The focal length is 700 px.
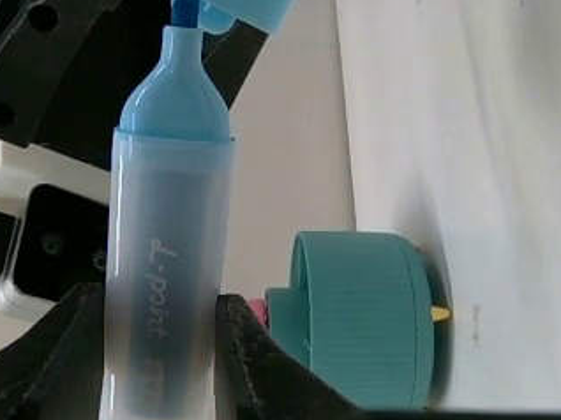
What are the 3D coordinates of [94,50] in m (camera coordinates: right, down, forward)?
(-0.055, -0.047, 0.200)

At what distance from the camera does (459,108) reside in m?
0.467

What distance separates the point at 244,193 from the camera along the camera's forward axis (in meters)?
0.817

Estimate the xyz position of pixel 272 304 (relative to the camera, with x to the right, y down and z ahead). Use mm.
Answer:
(-7, 70, 513)

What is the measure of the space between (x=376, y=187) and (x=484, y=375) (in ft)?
0.987

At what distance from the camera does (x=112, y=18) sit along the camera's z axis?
0.649 ft

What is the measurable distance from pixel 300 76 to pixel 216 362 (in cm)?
78.9

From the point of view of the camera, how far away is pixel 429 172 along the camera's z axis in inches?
20.85

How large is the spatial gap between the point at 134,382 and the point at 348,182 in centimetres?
70.6

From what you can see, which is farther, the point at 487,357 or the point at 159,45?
the point at 487,357

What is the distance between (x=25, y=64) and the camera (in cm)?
18.0

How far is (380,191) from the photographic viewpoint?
27.09 inches

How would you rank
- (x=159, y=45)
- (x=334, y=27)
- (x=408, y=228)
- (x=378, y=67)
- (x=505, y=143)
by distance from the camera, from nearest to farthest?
1. (x=159, y=45)
2. (x=505, y=143)
3. (x=408, y=228)
4. (x=378, y=67)
5. (x=334, y=27)

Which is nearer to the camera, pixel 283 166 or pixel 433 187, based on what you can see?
pixel 433 187

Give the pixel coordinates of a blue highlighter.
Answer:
[161,315]

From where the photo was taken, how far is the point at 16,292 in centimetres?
21.3

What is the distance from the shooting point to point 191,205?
0.138 m
